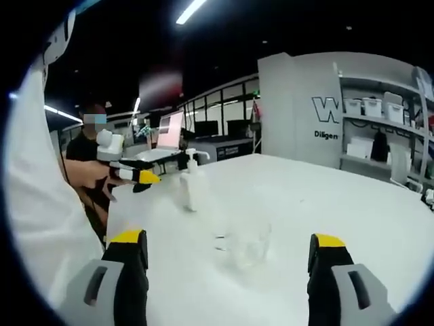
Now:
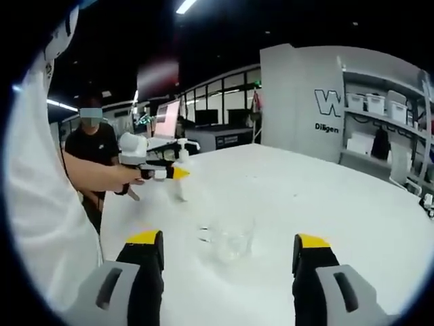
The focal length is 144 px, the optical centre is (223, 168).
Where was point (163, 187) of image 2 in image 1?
[171, 198]
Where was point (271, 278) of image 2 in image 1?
[289, 281]
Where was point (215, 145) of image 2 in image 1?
[216, 156]
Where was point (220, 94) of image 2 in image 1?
[219, 105]
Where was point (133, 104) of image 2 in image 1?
[133, 115]
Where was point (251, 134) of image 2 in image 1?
[252, 144]
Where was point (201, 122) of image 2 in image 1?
[201, 134]
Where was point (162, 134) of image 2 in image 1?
[165, 145]
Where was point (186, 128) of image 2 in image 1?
[188, 139]
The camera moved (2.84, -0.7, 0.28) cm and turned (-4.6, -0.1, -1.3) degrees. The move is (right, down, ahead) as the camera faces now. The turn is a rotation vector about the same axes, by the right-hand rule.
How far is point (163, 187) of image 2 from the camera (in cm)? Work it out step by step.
Same point in image 1: (171, 198)
Lens distortion: too large to triangulate
Depth by eye ≈ 53.3 cm
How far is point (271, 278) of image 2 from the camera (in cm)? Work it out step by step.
Same point in image 1: (289, 281)
Lens distortion: too large to triangulate
Depth by eye ≈ 19.1 cm
